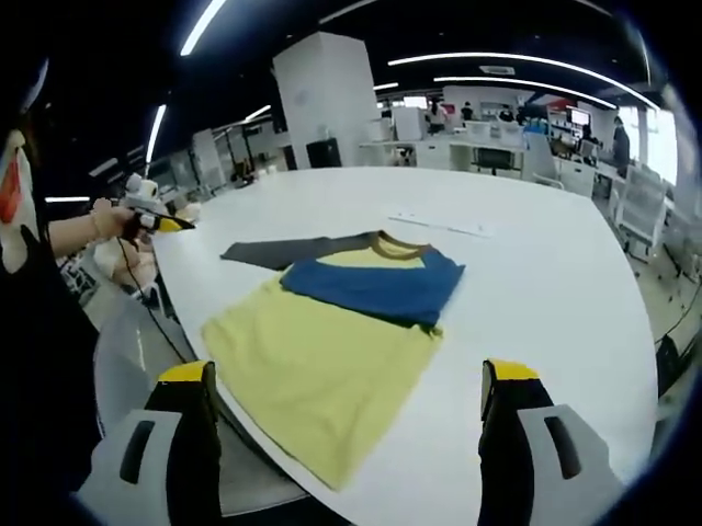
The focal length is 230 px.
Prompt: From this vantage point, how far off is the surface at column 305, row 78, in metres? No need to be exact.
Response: 2.47

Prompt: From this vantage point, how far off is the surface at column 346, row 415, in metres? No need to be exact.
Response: 0.22

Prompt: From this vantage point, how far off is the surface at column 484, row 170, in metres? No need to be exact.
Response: 2.68

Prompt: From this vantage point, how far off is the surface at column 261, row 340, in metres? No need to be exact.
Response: 0.34

